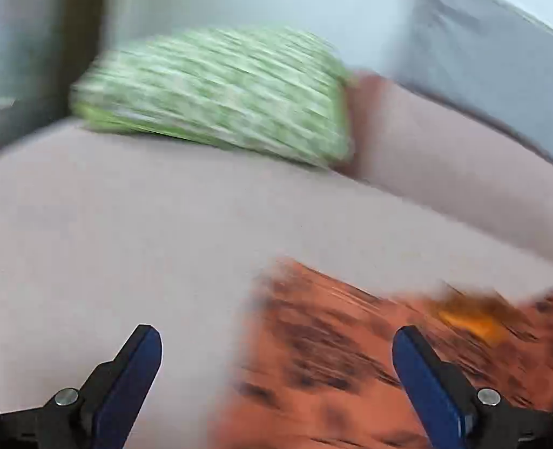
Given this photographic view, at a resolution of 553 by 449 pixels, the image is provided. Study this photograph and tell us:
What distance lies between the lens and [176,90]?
52.9 cm

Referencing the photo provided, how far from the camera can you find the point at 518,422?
0.055m

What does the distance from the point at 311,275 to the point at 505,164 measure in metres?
0.594

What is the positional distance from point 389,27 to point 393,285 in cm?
75.8

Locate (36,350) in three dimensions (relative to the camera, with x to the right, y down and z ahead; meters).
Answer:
(-0.186, 0.095, 0.194)

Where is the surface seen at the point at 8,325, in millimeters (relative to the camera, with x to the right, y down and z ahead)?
(-225, 81, 202)

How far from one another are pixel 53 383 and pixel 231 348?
0.144 m

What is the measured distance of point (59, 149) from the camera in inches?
19.53

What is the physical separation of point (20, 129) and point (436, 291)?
44.82 inches

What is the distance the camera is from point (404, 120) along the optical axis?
64.8 cm

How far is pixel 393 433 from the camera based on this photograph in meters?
0.185

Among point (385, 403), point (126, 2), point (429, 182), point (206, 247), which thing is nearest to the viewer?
point (385, 403)

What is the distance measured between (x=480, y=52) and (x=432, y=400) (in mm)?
867

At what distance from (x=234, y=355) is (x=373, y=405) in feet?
0.374

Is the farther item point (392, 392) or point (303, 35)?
point (303, 35)

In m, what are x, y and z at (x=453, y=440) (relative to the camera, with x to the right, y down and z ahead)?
(0.044, 0.053, 0.061)

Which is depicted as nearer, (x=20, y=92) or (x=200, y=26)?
(x=20, y=92)

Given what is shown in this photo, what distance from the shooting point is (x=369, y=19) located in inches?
30.56

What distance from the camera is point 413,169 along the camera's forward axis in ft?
2.127

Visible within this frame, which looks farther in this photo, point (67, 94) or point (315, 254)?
point (67, 94)

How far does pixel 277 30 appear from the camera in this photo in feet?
2.260

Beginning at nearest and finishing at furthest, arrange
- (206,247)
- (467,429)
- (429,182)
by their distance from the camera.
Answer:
(467,429), (206,247), (429,182)

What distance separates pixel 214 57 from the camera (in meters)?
0.560
